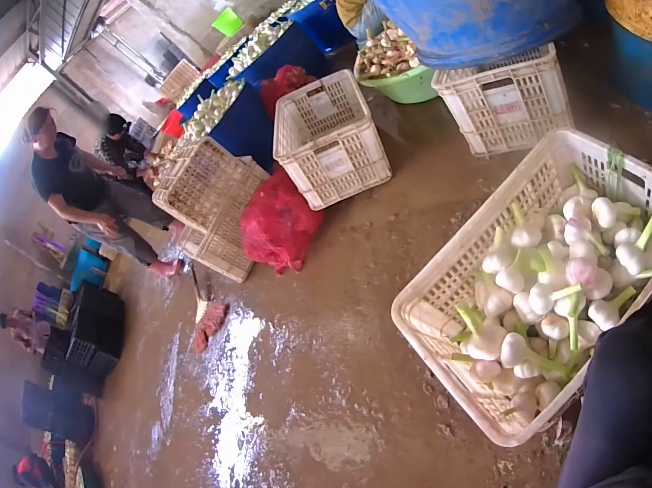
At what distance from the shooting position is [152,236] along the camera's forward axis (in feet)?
8.23

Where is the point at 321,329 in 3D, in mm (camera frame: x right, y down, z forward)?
(-19, 274, 1086)

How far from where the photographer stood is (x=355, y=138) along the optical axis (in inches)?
42.24

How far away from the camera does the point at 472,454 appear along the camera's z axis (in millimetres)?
600

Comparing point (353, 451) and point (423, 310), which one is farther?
point (353, 451)

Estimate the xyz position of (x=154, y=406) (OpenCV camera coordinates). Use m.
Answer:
(-1.065, 0.918, 1.675)

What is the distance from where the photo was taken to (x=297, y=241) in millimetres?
1345

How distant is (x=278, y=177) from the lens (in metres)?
1.35

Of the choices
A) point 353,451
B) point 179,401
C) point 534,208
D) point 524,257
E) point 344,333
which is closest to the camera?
point 524,257

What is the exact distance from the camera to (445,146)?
1131mm

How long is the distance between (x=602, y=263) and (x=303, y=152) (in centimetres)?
89.6

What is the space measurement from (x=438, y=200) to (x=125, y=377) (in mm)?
2569

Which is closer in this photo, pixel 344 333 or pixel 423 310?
pixel 423 310

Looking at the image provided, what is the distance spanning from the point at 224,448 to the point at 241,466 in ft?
0.45

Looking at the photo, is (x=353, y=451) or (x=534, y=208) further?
(x=353, y=451)

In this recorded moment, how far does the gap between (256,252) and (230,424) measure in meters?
0.69

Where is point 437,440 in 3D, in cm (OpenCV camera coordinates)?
(24.1, 46.4, 67.4)

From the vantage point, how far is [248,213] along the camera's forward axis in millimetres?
1356

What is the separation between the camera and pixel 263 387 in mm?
1145

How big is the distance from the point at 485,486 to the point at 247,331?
1.03m

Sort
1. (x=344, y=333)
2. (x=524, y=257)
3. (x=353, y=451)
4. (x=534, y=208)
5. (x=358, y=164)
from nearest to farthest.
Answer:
(x=524, y=257) → (x=534, y=208) → (x=353, y=451) → (x=344, y=333) → (x=358, y=164)

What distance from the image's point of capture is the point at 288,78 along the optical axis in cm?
170.6

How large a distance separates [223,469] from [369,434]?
69.2cm
